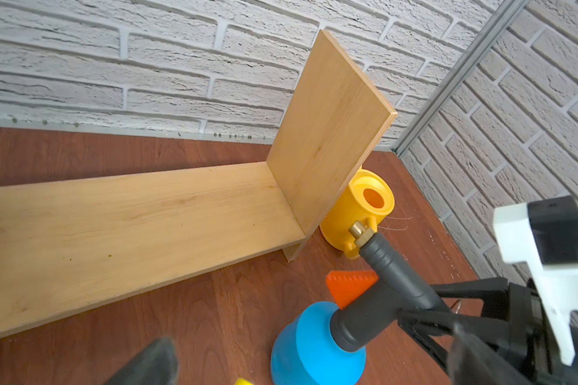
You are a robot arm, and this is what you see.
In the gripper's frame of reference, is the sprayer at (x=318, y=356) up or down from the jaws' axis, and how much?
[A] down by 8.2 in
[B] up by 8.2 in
[A] down by 8.2 in
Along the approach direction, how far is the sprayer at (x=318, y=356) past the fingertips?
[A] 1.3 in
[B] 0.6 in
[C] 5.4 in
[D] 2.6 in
[C] 5.4 in
